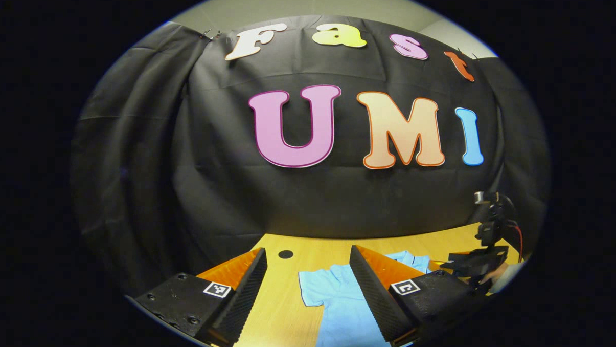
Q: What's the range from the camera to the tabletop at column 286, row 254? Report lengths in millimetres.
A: 492 mm
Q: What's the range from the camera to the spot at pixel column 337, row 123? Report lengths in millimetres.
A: 488 mm
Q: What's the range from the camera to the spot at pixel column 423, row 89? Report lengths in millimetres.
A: 419 mm
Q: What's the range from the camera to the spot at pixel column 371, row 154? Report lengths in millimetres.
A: 486 mm
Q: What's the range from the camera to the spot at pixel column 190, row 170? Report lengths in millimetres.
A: 565 mm
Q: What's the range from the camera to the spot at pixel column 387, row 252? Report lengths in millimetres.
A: 453 mm
